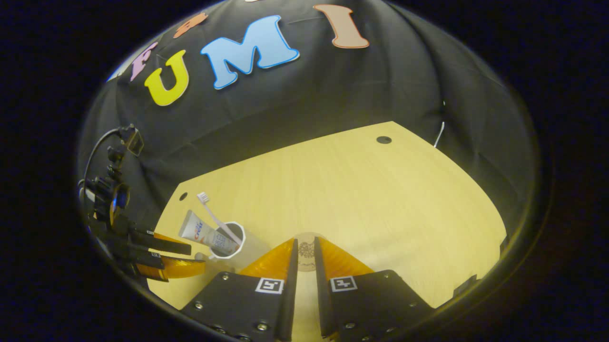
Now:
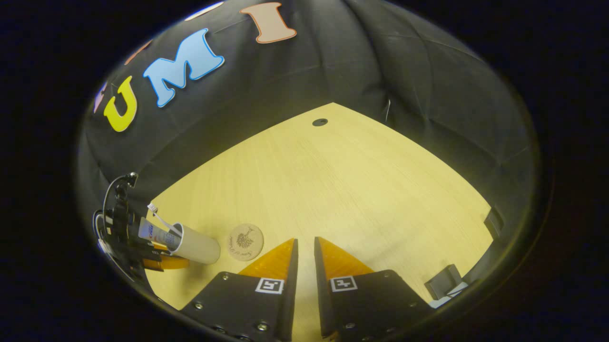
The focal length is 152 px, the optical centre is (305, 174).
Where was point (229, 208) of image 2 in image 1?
[287, 211]
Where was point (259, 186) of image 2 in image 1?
[326, 194]
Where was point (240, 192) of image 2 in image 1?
[303, 196]
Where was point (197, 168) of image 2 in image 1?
[242, 160]
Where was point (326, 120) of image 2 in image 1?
[390, 138]
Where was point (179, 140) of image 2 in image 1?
[230, 127]
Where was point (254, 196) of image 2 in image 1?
[321, 204]
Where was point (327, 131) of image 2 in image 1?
[393, 149]
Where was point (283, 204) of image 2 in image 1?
[355, 216]
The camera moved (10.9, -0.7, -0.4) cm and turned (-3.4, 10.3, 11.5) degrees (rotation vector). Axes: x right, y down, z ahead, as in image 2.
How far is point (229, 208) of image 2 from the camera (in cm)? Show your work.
Match in image 1: (287, 211)
Lens distortion: too large to triangulate
Depth by eye ≈ 34.7 cm
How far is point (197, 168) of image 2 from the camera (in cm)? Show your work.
Match in image 1: (242, 160)
Lens distortion: too large to triangulate
Depth by eye ≈ 62.9 cm
